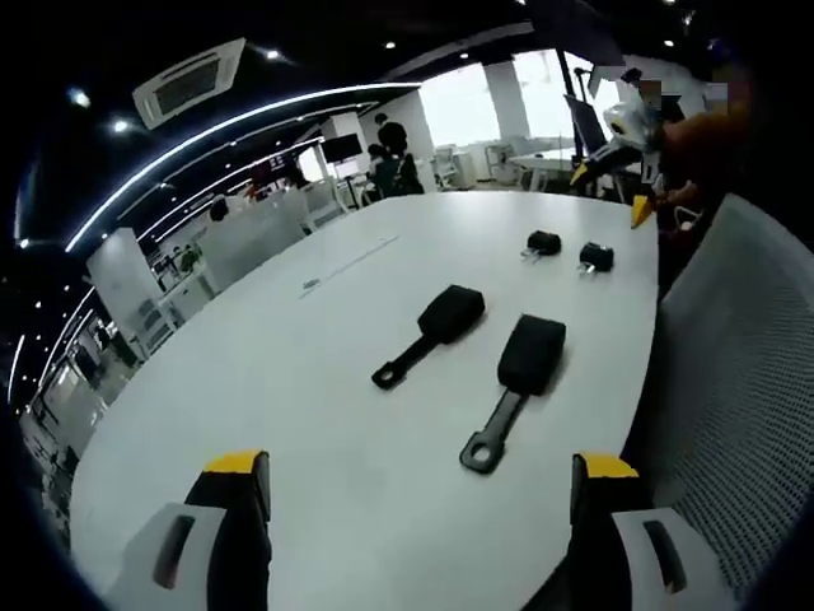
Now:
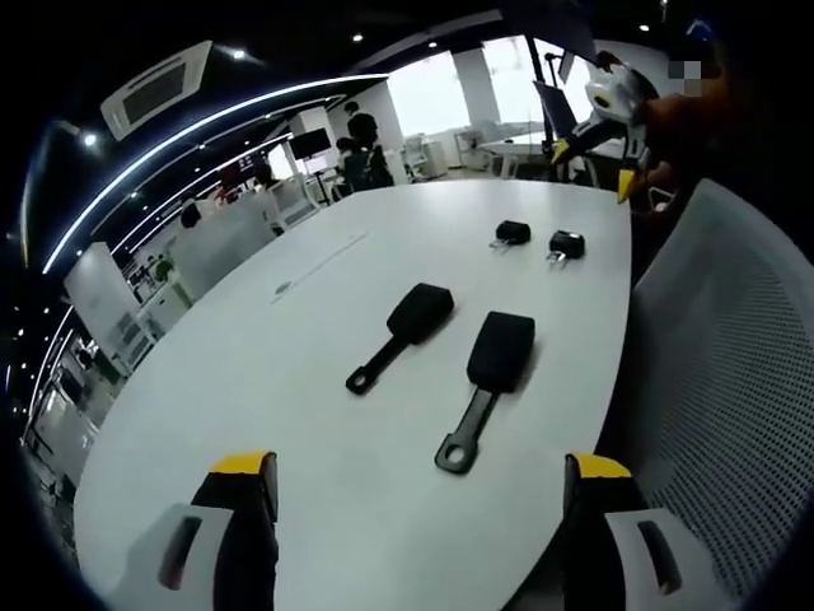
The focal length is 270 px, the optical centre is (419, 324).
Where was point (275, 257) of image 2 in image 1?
[303, 256]
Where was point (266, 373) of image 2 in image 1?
[289, 364]
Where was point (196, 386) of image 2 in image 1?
[215, 373]
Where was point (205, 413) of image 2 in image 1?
[222, 399]
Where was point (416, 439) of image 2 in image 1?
[442, 437]
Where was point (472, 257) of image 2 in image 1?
[503, 264]
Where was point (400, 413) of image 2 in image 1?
[426, 410]
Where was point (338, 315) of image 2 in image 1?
[367, 312]
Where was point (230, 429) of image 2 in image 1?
[247, 417]
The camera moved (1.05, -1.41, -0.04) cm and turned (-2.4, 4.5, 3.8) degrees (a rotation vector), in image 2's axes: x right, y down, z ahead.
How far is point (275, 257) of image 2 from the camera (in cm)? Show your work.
In image 1: (303, 256)
Lens distortion: too large to triangulate
Depth ≈ 70.0 cm
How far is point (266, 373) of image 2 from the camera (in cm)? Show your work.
In image 1: (289, 364)
Lens distortion: too large to triangulate
Depth ≈ 32.7 cm
